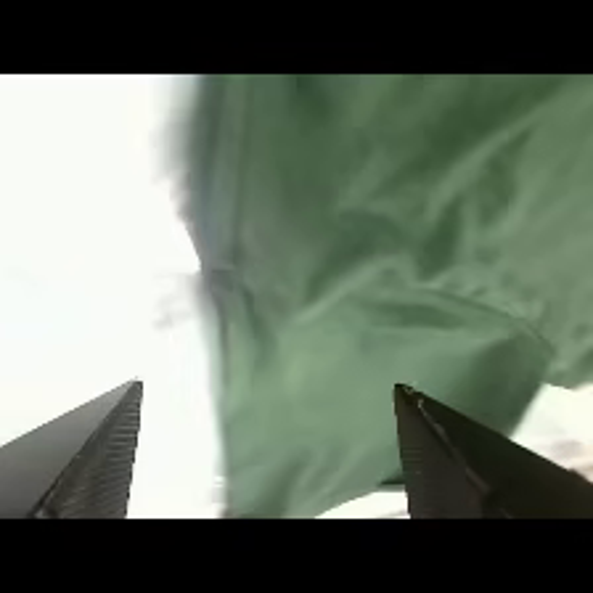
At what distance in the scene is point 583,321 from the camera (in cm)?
34.0

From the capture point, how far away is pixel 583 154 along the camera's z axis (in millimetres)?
224

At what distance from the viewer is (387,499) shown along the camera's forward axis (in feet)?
1.358

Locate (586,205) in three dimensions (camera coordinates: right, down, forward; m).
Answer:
(0.123, -0.040, 0.252)

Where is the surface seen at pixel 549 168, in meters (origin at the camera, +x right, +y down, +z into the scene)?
(0.095, -0.048, 0.221)

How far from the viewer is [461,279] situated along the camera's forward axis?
253 mm

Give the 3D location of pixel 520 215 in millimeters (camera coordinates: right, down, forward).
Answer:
(90, -34, 235)

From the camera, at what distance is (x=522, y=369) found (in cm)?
35.4

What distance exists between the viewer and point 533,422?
1.423 ft

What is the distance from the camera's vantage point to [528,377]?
0.367 meters

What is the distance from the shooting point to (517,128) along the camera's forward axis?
19.7cm

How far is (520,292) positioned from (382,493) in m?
0.180

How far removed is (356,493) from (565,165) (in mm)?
235

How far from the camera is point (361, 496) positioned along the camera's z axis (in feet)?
1.284
